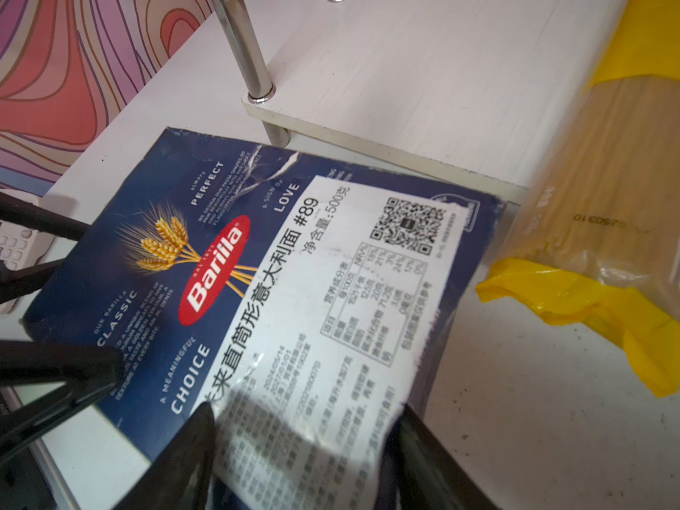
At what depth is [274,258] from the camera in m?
0.124

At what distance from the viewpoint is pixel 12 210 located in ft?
0.432

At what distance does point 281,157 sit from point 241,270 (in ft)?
0.216

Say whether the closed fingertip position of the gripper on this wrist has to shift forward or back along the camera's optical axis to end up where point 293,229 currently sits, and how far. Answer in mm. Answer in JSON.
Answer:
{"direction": "forward", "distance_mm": 35}

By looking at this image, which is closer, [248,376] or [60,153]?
[248,376]

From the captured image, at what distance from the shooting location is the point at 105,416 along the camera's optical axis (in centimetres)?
10.4

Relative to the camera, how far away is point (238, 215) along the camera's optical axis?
0.466 ft

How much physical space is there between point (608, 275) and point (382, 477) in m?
0.134

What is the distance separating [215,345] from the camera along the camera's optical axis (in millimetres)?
112

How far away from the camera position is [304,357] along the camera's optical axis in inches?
4.00

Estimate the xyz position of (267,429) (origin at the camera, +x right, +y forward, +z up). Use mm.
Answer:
(-25, 94, -55)

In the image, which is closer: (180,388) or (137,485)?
(137,485)

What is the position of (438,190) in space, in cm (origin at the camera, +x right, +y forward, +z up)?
(4.0, 12.6, 2.5)

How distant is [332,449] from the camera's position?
89 millimetres

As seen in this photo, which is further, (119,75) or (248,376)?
(119,75)

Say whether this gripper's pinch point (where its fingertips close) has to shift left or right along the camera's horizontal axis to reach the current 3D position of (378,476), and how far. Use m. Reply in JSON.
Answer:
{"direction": "right", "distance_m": 0.024}

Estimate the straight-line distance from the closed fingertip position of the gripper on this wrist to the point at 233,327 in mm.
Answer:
43

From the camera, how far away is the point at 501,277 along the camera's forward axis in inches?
6.45

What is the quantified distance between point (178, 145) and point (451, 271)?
17.8 centimetres

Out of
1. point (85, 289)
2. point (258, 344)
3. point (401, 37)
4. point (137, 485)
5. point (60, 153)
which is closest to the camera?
point (137, 485)

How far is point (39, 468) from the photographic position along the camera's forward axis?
0.224 meters

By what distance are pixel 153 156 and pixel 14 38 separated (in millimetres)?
423

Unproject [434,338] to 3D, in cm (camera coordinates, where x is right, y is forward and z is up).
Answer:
(3.0, 9.9, -2.5)

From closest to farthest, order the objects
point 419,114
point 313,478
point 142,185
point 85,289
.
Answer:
point 313,478
point 85,289
point 142,185
point 419,114

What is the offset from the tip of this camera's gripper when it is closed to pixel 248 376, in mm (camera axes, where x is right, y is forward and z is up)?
(-21, 9, 8)

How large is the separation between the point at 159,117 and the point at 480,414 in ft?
1.690

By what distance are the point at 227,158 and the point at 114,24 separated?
509 mm
